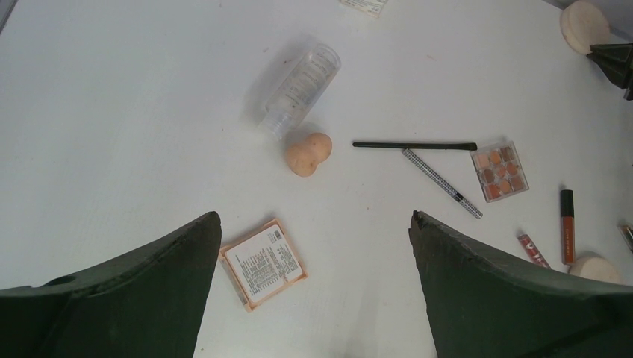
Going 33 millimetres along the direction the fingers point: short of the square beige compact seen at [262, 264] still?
Yes.
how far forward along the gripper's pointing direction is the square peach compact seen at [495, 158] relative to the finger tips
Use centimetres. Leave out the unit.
21.0
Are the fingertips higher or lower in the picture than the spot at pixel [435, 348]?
Higher.
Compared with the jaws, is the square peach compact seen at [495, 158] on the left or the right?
right
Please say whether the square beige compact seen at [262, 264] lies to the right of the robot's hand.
No.
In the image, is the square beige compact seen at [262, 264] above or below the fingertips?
Below.
